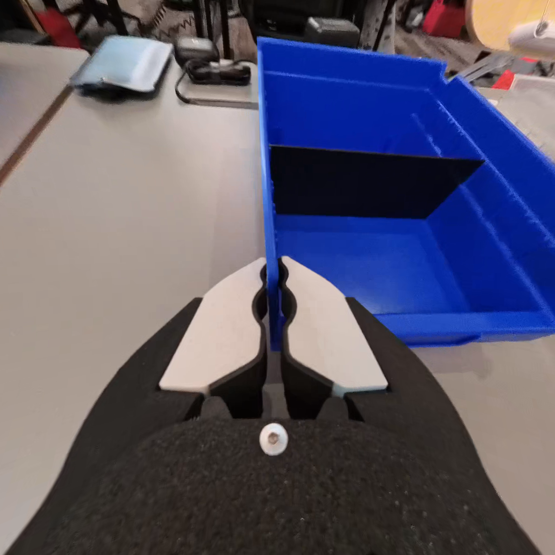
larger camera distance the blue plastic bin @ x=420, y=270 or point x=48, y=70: Point x=48, y=70
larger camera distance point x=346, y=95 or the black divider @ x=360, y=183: Point x=346, y=95
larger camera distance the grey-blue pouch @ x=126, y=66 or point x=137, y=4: Point x=137, y=4
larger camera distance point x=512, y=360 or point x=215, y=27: Point x=215, y=27
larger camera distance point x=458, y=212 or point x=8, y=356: Point x=458, y=212
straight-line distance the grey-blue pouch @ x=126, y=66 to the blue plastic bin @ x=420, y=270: 512 millimeters
